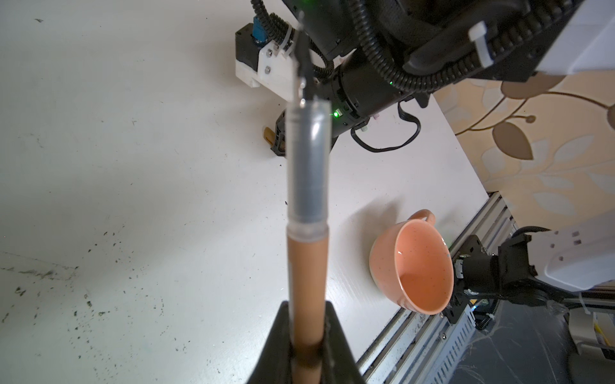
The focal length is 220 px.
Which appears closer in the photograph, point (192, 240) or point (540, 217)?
point (192, 240)

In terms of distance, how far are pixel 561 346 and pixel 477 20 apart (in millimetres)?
790

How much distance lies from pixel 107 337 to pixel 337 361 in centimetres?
25.3

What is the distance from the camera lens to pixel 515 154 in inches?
21.77

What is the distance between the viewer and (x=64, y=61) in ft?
0.800

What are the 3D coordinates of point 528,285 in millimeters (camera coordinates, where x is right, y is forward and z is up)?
(327, 316, -130)

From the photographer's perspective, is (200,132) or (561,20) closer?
(561,20)

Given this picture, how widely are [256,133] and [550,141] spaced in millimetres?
670

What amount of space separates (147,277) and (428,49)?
30.7 cm

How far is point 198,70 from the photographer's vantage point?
0.311 m

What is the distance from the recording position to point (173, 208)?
0.821 ft

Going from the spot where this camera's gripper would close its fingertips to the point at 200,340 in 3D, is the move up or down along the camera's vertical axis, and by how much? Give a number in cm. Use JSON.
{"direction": "down", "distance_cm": 9.8}

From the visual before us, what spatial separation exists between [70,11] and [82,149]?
0.172 metres

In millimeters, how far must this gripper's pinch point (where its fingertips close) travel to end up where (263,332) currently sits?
201

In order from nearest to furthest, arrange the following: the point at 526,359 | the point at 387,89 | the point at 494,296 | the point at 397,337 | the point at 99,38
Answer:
the point at 387,89 → the point at 99,38 → the point at 397,337 → the point at 494,296 → the point at 526,359

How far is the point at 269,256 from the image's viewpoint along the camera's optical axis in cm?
28.3

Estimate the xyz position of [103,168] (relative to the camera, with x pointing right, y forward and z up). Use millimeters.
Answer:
(-222, 233, 24)

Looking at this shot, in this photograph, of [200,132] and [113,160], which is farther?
[200,132]

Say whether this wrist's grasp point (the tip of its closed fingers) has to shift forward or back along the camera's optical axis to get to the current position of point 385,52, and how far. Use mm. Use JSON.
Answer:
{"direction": "forward", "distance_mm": 57}

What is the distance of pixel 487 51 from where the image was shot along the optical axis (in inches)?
4.69

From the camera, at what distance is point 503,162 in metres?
0.577

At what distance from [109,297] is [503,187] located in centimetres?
84.0

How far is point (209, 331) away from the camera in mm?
234

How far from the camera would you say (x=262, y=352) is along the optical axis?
0.215 feet

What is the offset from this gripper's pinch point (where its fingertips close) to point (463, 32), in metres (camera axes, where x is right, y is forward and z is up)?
(0.087, 0.025, 0.134)

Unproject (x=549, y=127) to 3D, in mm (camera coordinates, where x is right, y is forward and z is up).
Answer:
(558, 493, 139)

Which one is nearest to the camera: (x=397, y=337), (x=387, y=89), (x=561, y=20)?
(x=561, y=20)
